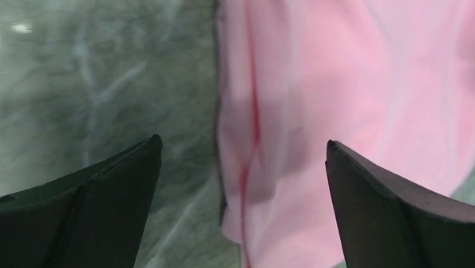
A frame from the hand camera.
Left or right of the claw is the pink cloth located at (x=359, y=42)? Right
How far must the end effector move forward until its tips are level with the pink cloth? Approximately 0.057m
